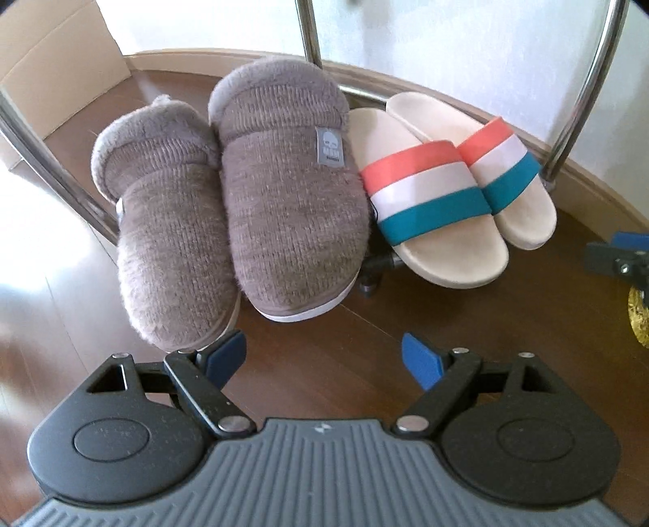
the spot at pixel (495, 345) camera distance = 276 millimetres.
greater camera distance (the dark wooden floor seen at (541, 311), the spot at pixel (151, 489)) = The dark wooden floor seen at (541, 311).
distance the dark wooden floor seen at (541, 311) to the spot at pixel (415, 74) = 335 millimetres.
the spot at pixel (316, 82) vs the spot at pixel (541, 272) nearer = The spot at pixel (316, 82).
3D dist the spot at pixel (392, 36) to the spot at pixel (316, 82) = 173 millimetres.
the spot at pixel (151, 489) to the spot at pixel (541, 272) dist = 394 millimetres.
